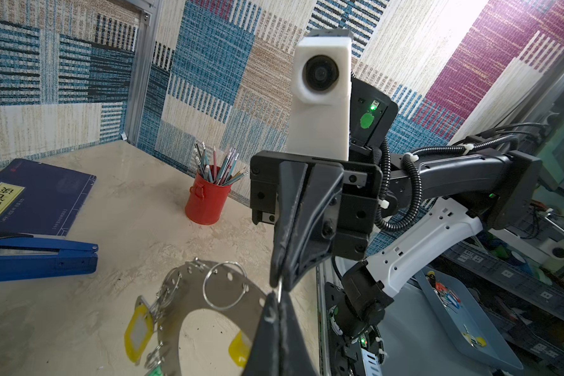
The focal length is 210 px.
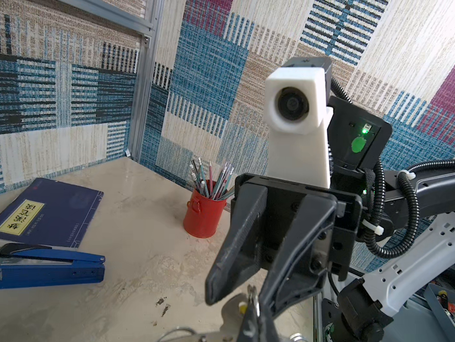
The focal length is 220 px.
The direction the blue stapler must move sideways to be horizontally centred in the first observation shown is right.
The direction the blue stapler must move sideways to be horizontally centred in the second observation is right.
